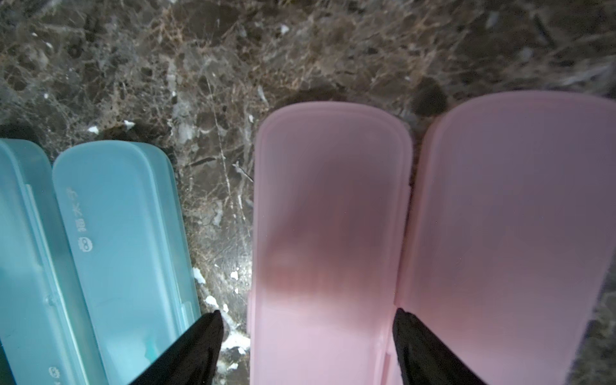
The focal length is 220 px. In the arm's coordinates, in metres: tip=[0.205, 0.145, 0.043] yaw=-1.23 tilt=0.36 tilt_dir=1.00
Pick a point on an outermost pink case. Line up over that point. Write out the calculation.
Outermost pink case: pixel (510, 239)
Going straight down, the gripper lands at: (319, 275)
Error right in the image: about 0.093 m
Error up in the image: about 0.030 m
Image right, in the arm's axes = (cos(yaw), sin(yaw)) = (cos(-1.23), sin(-1.23)) = (0.334, -0.942)
Image up, in the arm's axes = (-sin(yaw), cos(yaw)) = (0.942, 0.334)
Move = error right * image right + error up * image up = 0.093 * (0.334, -0.942) + 0.030 * (0.942, 0.334) = (0.059, -0.078) m
Target = tip + move = (0.205, 0.145) + (0.059, -0.078) = (0.264, 0.067) m
Distance to move = sqrt(0.059^2 + (-0.078)^2) = 0.098 m
Lined up before moving (within 0.02 m)? 0.098 >= 0.02, so no
